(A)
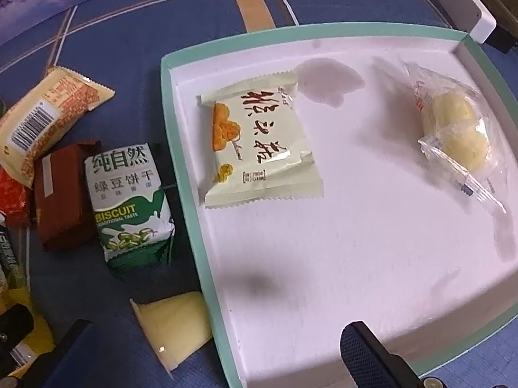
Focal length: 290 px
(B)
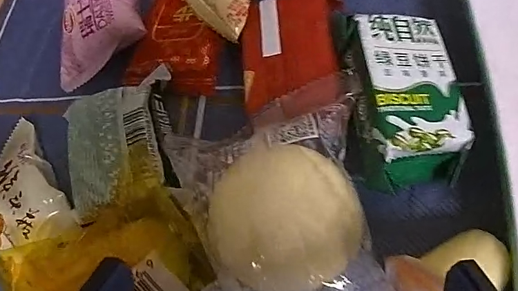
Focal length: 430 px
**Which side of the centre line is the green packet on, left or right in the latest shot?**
right

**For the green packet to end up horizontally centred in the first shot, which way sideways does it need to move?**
right

